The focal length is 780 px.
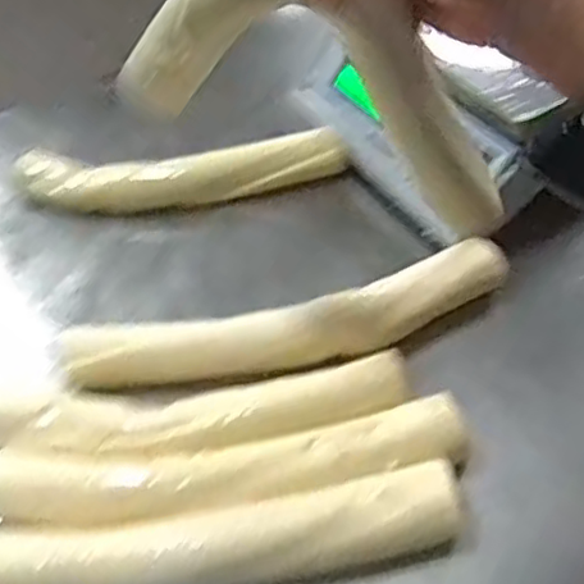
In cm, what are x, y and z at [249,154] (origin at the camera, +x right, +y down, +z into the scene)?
(-4.1, -13.4, 74.6)

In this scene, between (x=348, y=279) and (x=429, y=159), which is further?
(x=348, y=279)

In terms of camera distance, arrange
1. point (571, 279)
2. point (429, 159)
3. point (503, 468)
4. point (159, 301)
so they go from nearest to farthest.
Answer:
point (429, 159)
point (503, 468)
point (571, 279)
point (159, 301)

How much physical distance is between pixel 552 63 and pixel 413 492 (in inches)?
11.21

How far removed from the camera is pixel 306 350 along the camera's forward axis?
59.2 cm

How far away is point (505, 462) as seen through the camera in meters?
0.557

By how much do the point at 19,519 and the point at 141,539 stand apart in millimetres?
85

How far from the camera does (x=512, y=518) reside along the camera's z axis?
0.533 m

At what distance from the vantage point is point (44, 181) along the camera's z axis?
78.4cm

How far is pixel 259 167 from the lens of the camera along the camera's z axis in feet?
2.441

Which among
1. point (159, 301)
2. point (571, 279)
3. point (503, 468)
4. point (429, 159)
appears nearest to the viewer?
point (429, 159)

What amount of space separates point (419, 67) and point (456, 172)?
8.3 centimetres

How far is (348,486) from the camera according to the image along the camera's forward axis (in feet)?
1.696

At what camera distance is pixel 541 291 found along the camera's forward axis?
0.621 meters

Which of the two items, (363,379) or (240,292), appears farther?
(240,292)

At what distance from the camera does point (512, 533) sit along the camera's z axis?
527mm

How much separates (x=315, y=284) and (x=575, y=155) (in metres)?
0.335

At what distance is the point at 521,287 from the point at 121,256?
14.10 inches

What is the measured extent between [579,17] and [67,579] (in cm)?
43.8

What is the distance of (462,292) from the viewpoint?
2.009 feet

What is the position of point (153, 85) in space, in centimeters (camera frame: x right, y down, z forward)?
(-8.3, -12.4, 45.8)

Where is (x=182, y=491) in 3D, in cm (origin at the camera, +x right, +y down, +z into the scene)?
(-7.1, 12.9, 53.3)
